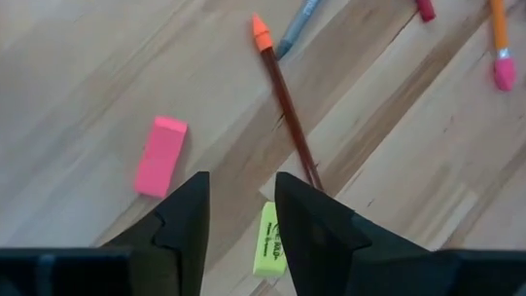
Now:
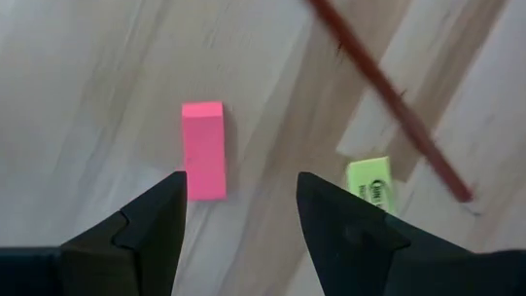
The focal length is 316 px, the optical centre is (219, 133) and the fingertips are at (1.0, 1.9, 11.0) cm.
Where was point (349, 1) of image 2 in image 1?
[296, 89]
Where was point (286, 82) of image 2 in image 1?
[238, 127]
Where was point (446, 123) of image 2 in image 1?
[340, 197]
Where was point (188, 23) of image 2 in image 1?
[182, 61]
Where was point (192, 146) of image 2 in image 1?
[153, 148]
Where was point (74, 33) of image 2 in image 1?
[95, 36]
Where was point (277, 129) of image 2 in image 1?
[221, 159]
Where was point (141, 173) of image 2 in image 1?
[104, 156]
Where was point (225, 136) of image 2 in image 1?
[181, 149]
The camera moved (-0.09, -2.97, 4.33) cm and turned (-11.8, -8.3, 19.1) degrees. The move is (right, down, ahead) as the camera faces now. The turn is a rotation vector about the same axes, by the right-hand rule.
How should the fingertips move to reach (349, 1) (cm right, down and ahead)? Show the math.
In image 1: (296, 89)
Lens distortion: small
Without the rotation = (296, 89) rotated by (11.8, 8.3, -19.1) degrees = (320, -17)
Shift in x = 320 - 349 = -29 px
Pixels from centre = 320 - 219 = 101 px
Depth = (focal length * move right - pixels from centre * move ahead) / shift = (316 * (-0.09) - 101 * 4.33) / (-29) = (-28.44 - 437.33) / (-29) = -465.77 / (-29) = 16.1 cm
Right of the camera = (x - centre x) * depth / focal length = (349 - 219) * 16.1 / 316 = 6.6 cm
Down from the camera = (y - centre y) * depth / focal length = (1 - 133) * 16.1 / 316 = -6.7 cm
From the fingertips = (right, down, depth) - fingertips = (6.6, -6.7, 16.1) - (1.0, 1.9, 11.0) = (5.6, -8.6, 5.1) cm
Between the fingers? no
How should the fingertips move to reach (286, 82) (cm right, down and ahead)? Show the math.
In image 1: (238, 127)
Lens distortion: small
Without the rotation = (238, 127) rotated by (11.8, 8.3, -19.1) degrees = (271, 47)
Shift in y = 47 - 82 = -35 px
Pixels from centre = 47 - 133 = -86 px
Depth = (focal length * move down - pixels from centre * move ahead) / shift = (316 * (-2.97) - (-86) * 4.33) / (-35) = (-938.52 - (-372.38)) / (-35) = -566.14 / (-35) = 16.2 cm
Right of the camera = (x - centre x) * depth / focal length = (286 - 219) * 16.2 / 316 = 3.4 cm
Down from the camera = (y - centre y) * depth / focal length = (82 - 133) * 16.2 / 316 = -2.6 cm
From the fingertips = (right, down, depth) - fingertips = (3.4, -2.6, 16.2) - (1.0, 1.9, 11.0) = (2.4, -4.5, 5.2) cm
Between the fingers? no
